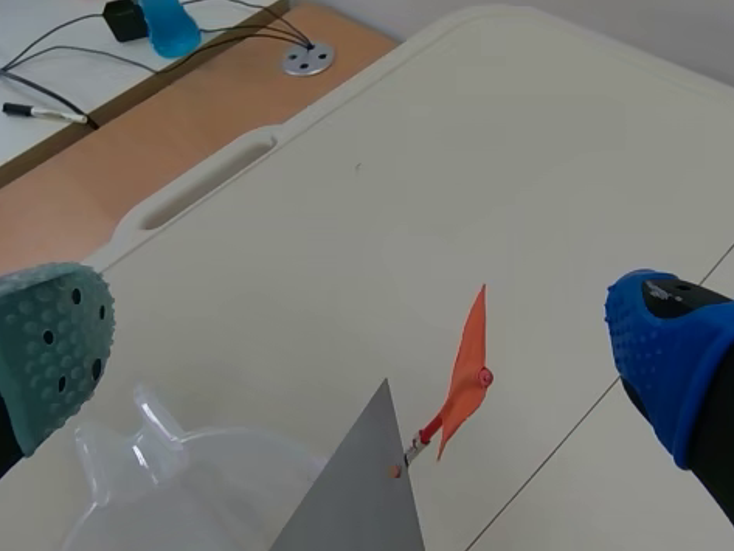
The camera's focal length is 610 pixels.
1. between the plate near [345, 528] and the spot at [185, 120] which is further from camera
the spot at [185, 120]
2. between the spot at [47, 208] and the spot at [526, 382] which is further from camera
the spot at [47, 208]
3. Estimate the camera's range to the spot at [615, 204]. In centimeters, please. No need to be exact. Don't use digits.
thirty-four centimetres
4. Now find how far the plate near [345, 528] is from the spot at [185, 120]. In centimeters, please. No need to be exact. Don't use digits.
seventy-four centimetres
